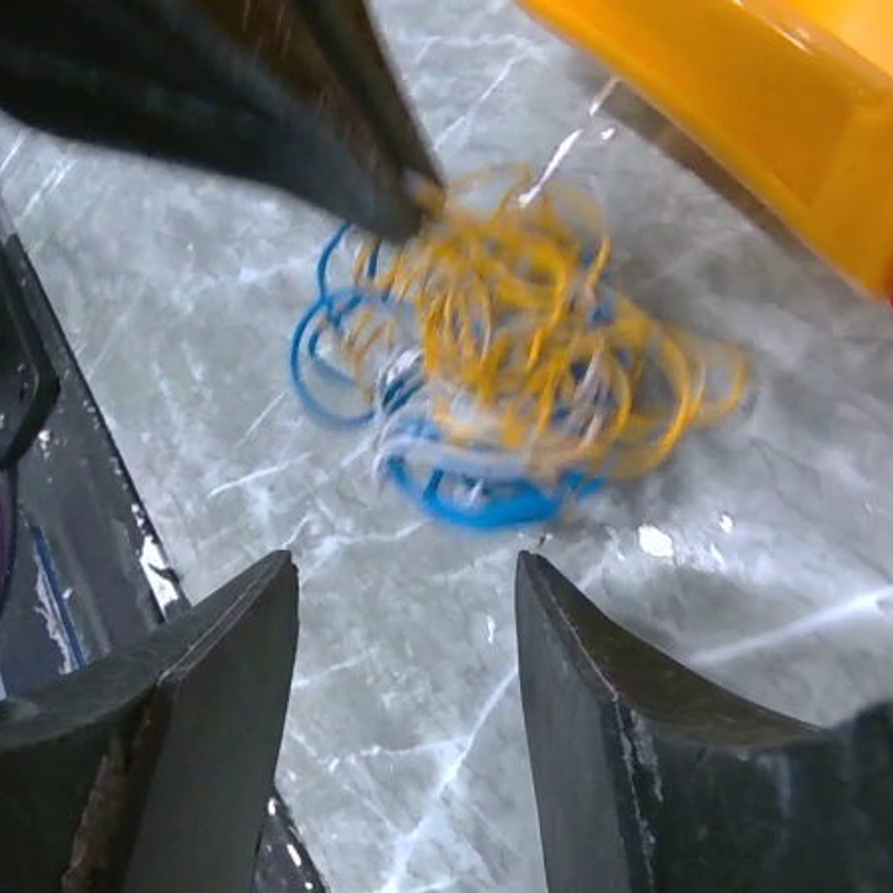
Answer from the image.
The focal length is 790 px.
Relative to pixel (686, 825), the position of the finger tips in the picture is higher.
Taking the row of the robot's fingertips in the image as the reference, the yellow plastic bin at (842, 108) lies above it.
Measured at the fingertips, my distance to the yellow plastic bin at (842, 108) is 102 mm.
